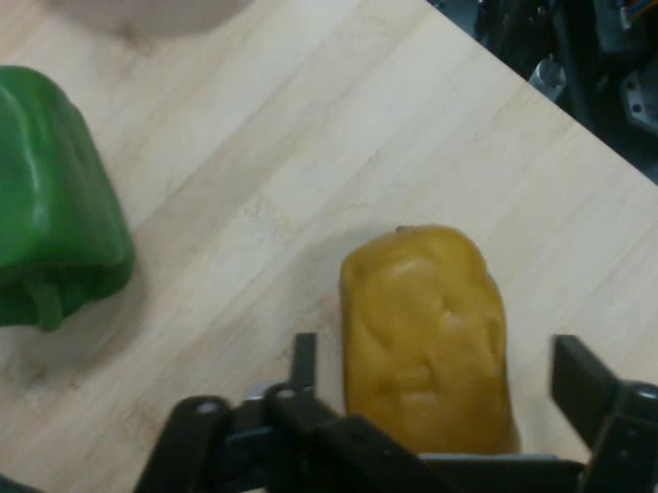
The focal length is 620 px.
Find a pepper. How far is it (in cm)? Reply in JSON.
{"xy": [50, 220], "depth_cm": 19.3}
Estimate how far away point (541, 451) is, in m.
0.227
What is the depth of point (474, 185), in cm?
24.8
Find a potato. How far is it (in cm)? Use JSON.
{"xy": [427, 333], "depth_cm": 18.2}
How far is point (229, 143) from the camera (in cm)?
25.6
